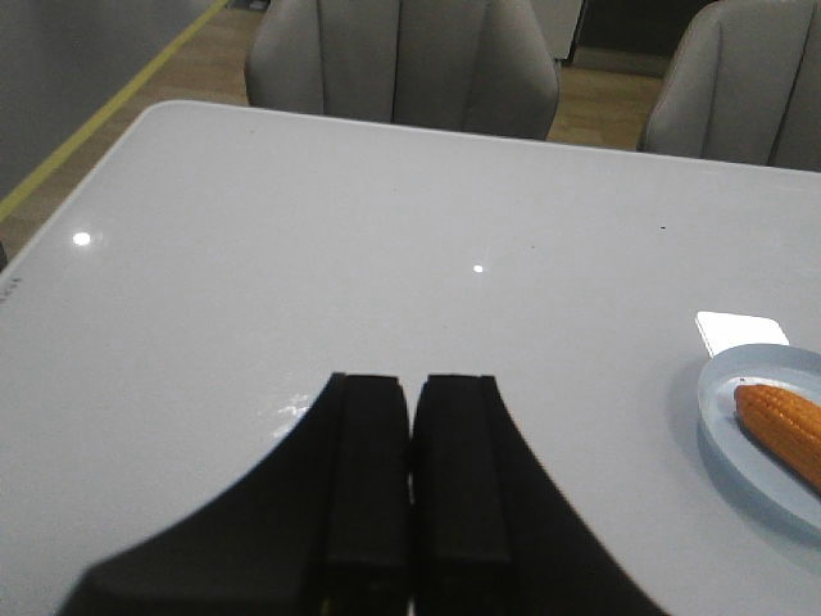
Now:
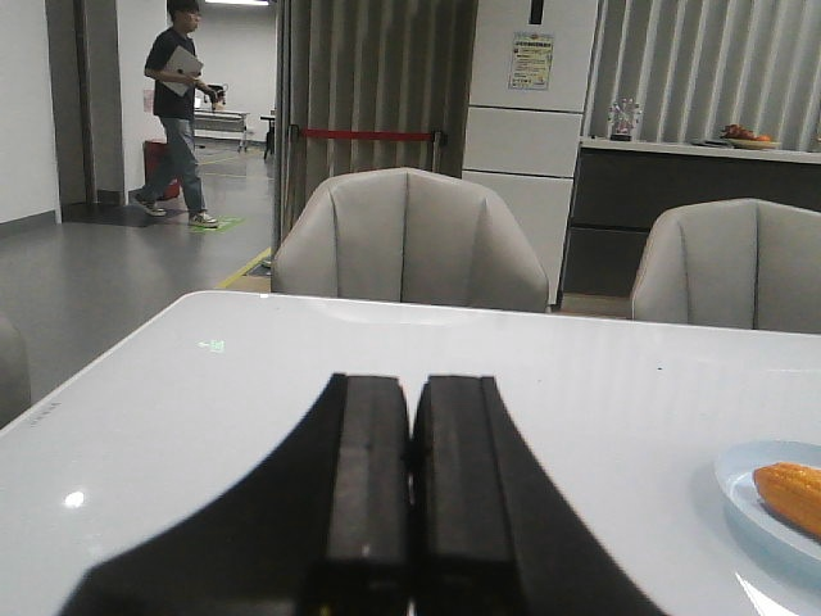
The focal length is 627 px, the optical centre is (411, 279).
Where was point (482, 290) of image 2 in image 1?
[485, 93]
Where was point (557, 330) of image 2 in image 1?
[561, 170]
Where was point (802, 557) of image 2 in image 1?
[764, 500]
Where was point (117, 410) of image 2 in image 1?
[86, 288]
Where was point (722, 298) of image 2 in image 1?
[748, 115]
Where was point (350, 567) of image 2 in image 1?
on the gripper
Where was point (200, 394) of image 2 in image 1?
[174, 265]
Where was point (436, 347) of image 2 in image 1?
[428, 194]
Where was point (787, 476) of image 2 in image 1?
[768, 404]
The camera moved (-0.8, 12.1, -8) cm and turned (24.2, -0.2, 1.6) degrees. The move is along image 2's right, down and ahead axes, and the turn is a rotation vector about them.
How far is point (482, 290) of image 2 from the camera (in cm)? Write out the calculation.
In image 1: (485, 93)
Lens distortion: small
With the camera's turn undone = (485, 93) rotated by (-24.2, 0.2, -1.6) degrees = (483, 362)
Shift in y = 362 - 290 = 72 px
Pixels from centre = 362 - 279 = 83 px
Depth = (focal length · move down - pixels from centre · move ahead) / shift = (627 · 12.1 - 83 · (-8)) / 72 = (7586.7 - (-664)) / 72 = 8250.7 / 72 = 114.6 cm
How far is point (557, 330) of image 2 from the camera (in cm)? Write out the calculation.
In image 1: (561, 170)
Lens distortion: small
With the camera's turn undone = (561, 170) rotated by (-24.2, 0.2, -1.6) degrees = (566, 435)
Shift in y = 435 - 330 = 105 px
Pixels from centre = 435 - 279 = 156 px
Depth = (focal length · move down - pixels from centre · move ahead) / shift = (627 · 12.1 - 156 · (-8)) / 105 = (7586.7 - (-1248)) / 105 = 8834.7 / 105 = 84.1 cm
